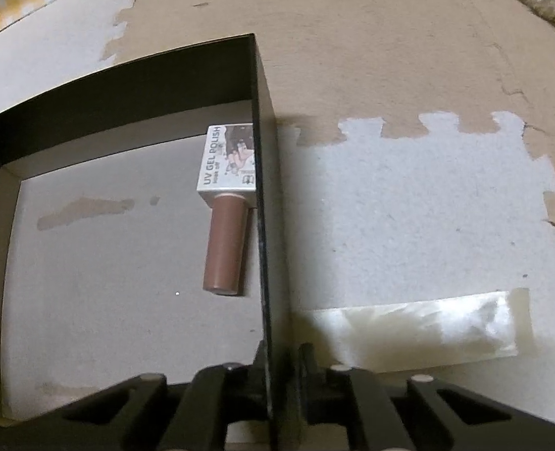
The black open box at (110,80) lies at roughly 16.3 cm from the camera.
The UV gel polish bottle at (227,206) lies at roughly 17.3 cm from the camera.
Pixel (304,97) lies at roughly 21.4 cm from the camera.
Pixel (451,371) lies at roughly 14.8 cm from the camera.
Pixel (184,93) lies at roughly 17.9 cm from the camera.
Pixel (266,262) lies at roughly 11.0 cm from the camera.
